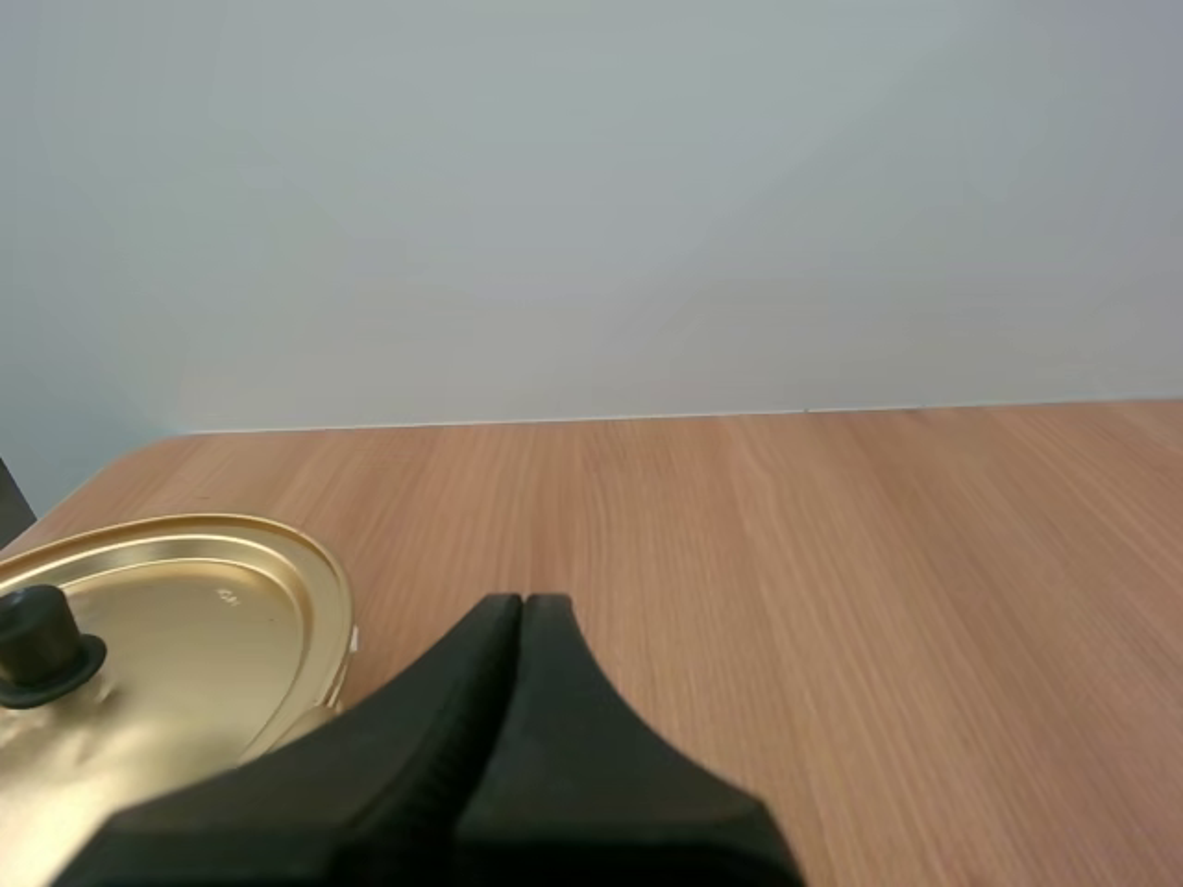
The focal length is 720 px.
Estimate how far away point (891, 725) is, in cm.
27.2
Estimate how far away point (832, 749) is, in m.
0.264
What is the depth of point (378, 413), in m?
0.512
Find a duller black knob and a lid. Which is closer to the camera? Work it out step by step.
Duller black knob: pixel (37, 642), depth ≈ 19.9 cm
Lid: pixel (204, 619), depth ≈ 24.3 cm
Compare the depths: 19.9 < 24.3
Answer: duller black knob
